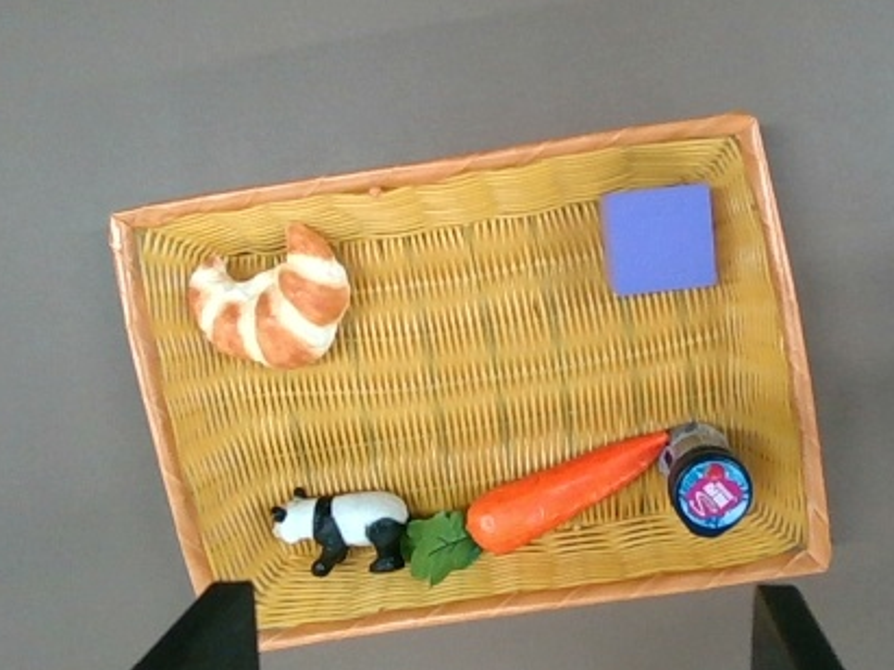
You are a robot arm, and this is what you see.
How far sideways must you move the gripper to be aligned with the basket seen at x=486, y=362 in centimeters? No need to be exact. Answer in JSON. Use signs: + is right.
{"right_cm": -4}
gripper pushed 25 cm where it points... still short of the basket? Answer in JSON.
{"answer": true}
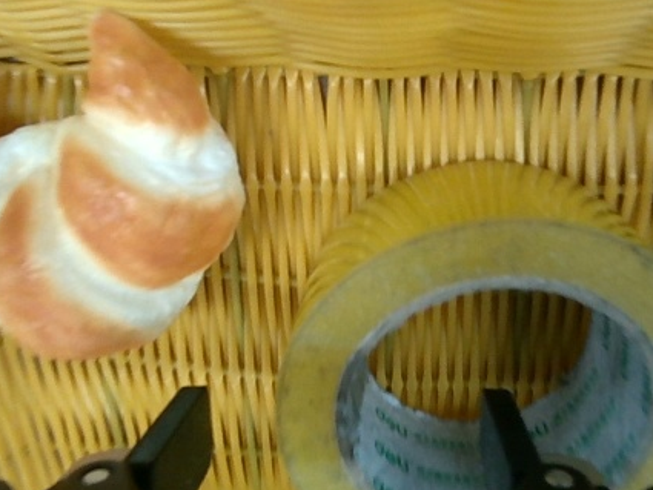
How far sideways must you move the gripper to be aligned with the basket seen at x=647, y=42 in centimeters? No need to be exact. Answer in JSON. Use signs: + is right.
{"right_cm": 8}
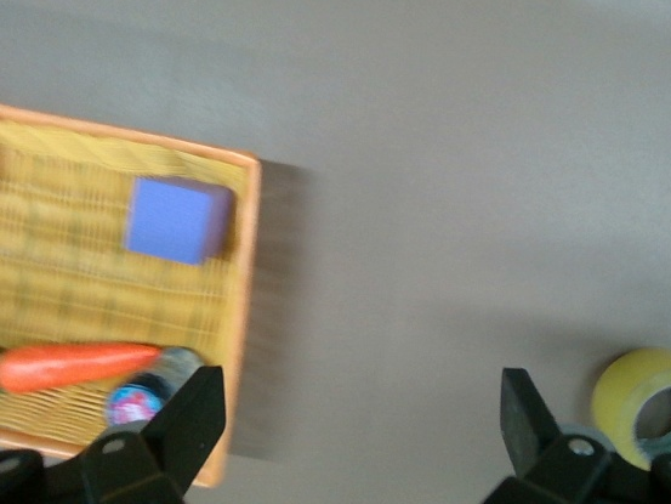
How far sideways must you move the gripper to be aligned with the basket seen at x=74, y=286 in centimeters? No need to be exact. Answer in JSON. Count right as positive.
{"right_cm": -29}
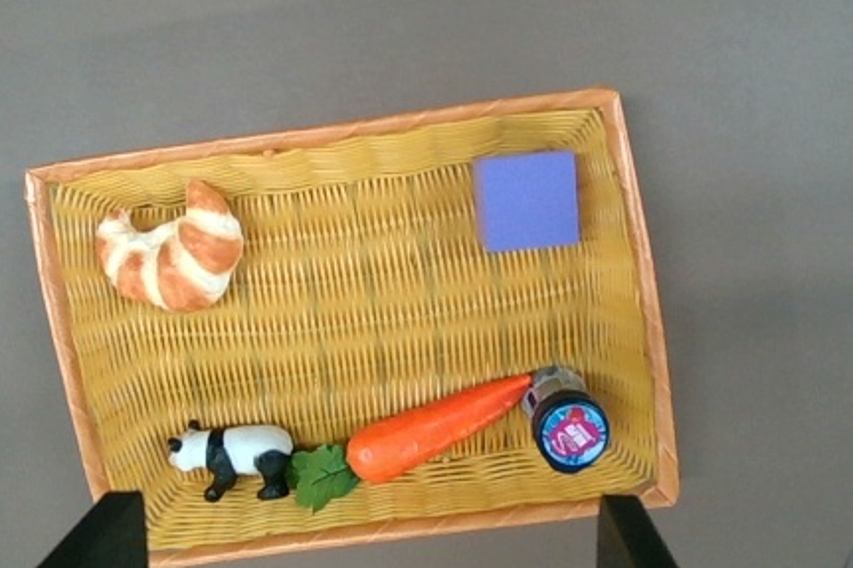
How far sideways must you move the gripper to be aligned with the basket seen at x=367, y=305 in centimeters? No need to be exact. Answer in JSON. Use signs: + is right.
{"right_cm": -3}
